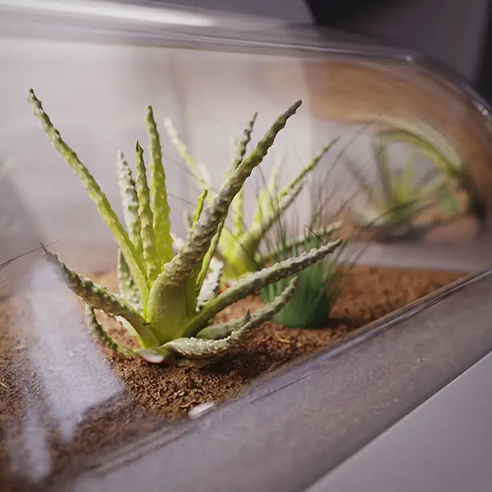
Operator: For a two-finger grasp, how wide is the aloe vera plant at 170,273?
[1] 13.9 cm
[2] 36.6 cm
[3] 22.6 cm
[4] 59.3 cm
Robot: 1
